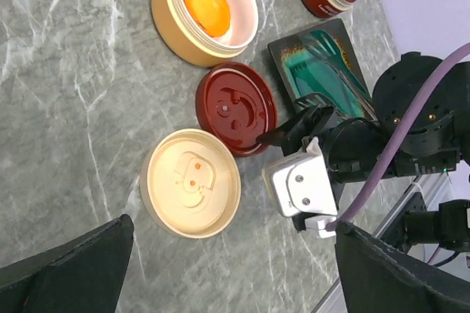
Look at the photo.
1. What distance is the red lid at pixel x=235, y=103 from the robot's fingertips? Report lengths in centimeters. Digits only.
32.2
